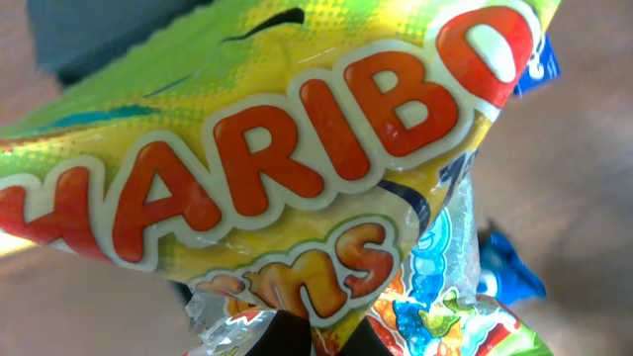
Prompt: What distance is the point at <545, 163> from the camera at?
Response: Around 27.7cm.

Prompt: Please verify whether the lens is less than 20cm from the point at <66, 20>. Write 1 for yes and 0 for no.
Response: 0

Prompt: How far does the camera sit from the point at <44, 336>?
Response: Around 29.1cm.

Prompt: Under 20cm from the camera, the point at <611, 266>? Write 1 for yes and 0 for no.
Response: 0

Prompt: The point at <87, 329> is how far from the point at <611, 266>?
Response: Around 48.5cm.

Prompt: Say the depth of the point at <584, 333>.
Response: Around 30.2cm.

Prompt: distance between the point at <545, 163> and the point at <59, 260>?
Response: Around 43.5cm.

